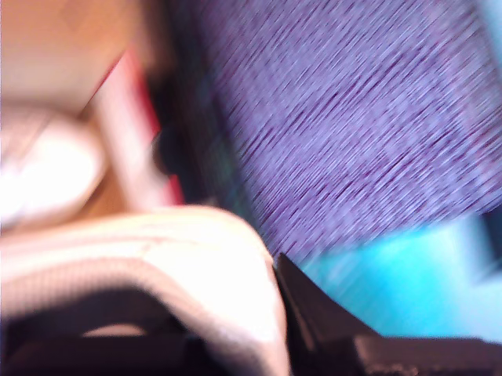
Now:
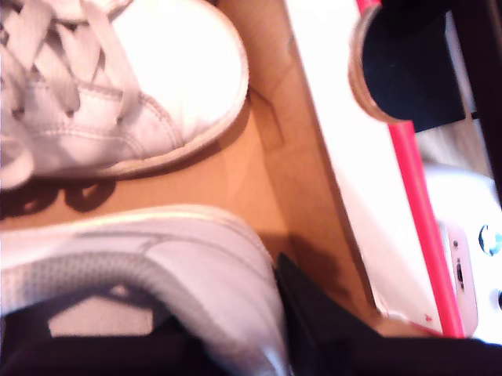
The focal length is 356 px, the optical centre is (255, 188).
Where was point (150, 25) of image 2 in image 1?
[48, 145]
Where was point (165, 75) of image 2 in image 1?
[54, 169]
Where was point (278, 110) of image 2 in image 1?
[118, 187]
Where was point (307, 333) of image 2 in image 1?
on the gripper
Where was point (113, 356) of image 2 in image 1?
on the gripper
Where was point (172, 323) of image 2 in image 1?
on the gripper
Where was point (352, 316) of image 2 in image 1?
on the gripper
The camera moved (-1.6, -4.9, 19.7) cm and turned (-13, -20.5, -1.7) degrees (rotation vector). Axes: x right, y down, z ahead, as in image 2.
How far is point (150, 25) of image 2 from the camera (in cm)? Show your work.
Match in image 1: (48, 145)
Lens distortion: small
With the camera's turn undone = (48, 145) rotated by (13, 20.5, 1.7) degrees = (191, 66)
Shift in x = 191 - 150 = 41 px
Pixels from centre = 191 - 255 = -64 px
Depth = (focal length * move right - pixels from centre * move ahead) / shift = (356 * (-1.6) - (-64) * 19.7) / 41 = (-569.6 - (-1260.8)) / 41 = 691.2 / 41 = 16.9 cm
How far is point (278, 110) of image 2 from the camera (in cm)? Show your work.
Match in image 1: (118, 187)
Lens distortion: small
With the camera's turn undone = (118, 187) rotated by (13, 20.5, 1.7) degrees = (252, 105)
Shift in x = 252 - 278 = -26 px
Pixels from centre = 252 - 255 = -3 px
Depth = (focal length * move right - pixels from centre * move ahead) / shift = (356 * (-1.6) - (-3) * 19.7) / (-26) = (-569.6 - (-59.1)) / (-26) = -510.5 / (-26) = 19.6 cm
